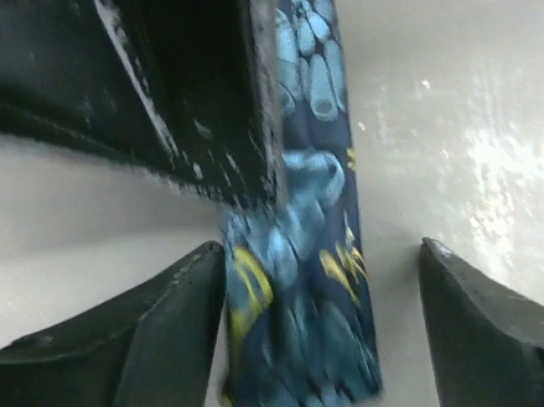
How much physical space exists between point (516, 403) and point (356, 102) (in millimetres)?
100

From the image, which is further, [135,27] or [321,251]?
[321,251]

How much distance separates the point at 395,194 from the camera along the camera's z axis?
0.149 meters

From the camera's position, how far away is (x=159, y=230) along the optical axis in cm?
16.3

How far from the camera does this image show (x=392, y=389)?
152mm

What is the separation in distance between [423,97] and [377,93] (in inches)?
0.56

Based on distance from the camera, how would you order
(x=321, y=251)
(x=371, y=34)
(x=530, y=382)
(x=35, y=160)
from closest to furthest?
1. (x=530, y=382)
2. (x=321, y=251)
3. (x=371, y=34)
4. (x=35, y=160)

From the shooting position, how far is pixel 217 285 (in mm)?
142

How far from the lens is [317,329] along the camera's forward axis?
12.4 cm

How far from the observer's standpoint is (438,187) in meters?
0.146

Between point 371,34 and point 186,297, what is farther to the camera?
point 371,34

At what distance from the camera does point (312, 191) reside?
0.415 ft

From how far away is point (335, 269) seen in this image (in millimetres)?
124

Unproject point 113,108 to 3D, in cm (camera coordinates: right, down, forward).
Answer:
(-3.1, -1.9, 9.8)

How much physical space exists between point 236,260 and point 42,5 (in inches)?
2.84

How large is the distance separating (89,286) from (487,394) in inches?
5.14

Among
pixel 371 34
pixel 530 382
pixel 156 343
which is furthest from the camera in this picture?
pixel 371 34

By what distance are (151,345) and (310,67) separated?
8.1 cm

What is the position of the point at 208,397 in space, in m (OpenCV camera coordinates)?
(-0.021, 0.064, 0.164)

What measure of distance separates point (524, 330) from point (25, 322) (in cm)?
16.1

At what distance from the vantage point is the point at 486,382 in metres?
0.086

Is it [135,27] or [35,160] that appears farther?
[35,160]

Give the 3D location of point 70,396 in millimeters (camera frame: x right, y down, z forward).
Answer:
(-26, 25, 64)
